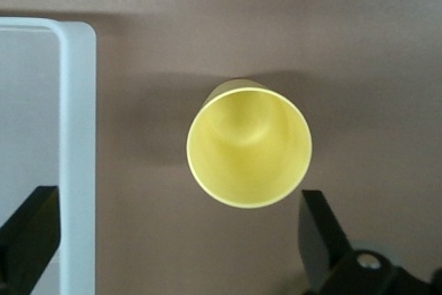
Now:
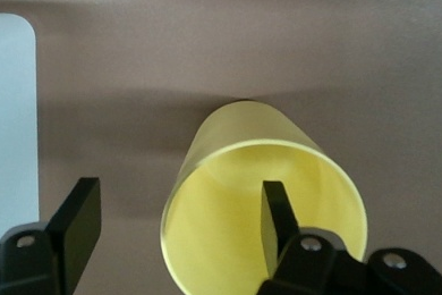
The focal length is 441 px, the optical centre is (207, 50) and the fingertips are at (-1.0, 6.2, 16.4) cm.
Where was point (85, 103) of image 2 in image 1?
[128, 82]
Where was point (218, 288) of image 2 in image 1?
[221, 187]
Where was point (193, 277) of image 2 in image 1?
[205, 178]
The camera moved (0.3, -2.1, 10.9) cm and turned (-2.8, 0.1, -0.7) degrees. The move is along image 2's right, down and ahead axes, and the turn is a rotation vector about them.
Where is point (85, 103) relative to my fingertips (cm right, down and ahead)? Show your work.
Match in image 1: (128, 82)
Lens distortion: small
Corrected for the turn = (128, 82) rotated by (2.8, -0.1, 0.7) degrees = (127, 59)
Disparity in y = 59 - 103 = -44 px
Pixels from centre = 59 - 50 = 9 px
Depth = (focal length * move down - pixels from centre * move ahead) / disparity = (441 * (-2.1) - 9 * 10.9) / (-44) = (-926.1 - 98.1) / (-44) = -1024.2 / (-44) = 23.3 cm
Right of the camera = (x - centre x) * depth / focal length = (85 - 207) * 23.3 / 441 = -6.4 cm
Down from the camera = (y - centre y) * depth / focal length = (103 - 50) * 23.3 / 441 = 2.8 cm
From the fingertips = (right, down, depth) - fingertips = (-6.4, 2.8, 23.3) - (-1.0, 6.2, 16.4) = (-5.4, -3.4, 6.9) cm
Between the fingers? no
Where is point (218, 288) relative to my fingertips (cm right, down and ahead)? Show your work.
Match in image 1: (221, 187)
Lens distortion: small
Corrected for the turn = (221, 187) rotated by (2.8, -0.1, 0.7) degrees = (219, 164)
Disparity in y = 164 - 288 = -124 px
Pixels from centre = 164 - 50 = 114 px
Depth = (focal length * move down - pixels from centre * move ahead) / disparity = (441 * (-2.1) - 114 * 10.9) / (-124) = (-926.1 - 1242.6) / (-124) = -2168.7 / (-124) = 17.5 cm
Right of the camera = (x - centre x) * depth / focal length = (218 - 207) * 17.5 / 441 = 0.4 cm
Down from the camera = (y - centre y) * depth / focal length = (288 - 50) * 17.5 / 441 = 9.4 cm
From the fingertips = (right, down, depth) - fingertips = (0.4, 9.4, 17.5) - (-1.0, 6.2, 16.4) = (1.4, 3.2, 1.1) cm
Between the fingers? no
